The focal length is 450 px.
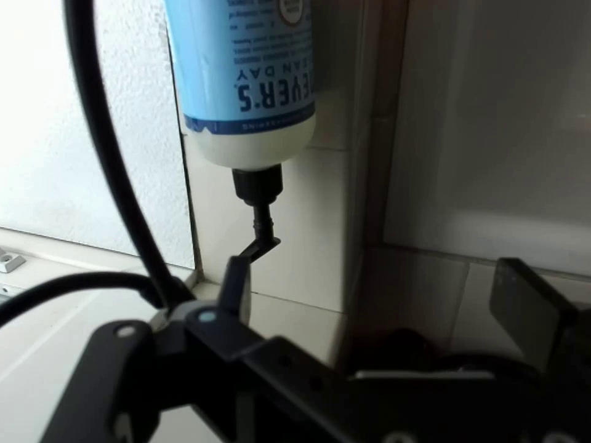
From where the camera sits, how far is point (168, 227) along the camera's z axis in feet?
1.068

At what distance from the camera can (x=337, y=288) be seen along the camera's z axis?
0.310 meters

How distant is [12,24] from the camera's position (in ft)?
0.934

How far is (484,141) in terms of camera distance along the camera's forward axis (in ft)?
1.067

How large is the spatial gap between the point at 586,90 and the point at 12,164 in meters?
0.410

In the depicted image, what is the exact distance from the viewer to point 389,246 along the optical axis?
0.384 metres

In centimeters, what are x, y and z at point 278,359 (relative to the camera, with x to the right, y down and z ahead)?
(-0.3, 2.8, 9.1)

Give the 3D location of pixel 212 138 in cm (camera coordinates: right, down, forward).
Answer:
(-3.7, -3.6, 19.7)

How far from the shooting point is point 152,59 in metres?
0.267

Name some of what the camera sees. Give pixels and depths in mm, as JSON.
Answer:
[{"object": "bottle", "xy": [255, 91], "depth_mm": 182}]

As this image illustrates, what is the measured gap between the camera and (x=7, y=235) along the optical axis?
0.380 m

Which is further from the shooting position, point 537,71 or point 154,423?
point 537,71

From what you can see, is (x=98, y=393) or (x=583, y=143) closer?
(x=98, y=393)

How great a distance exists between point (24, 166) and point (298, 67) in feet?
0.854

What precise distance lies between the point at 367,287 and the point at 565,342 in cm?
31.1

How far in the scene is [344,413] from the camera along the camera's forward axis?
0.075 m

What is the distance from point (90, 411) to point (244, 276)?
0.064 meters

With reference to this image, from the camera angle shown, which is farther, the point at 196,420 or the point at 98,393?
the point at 196,420
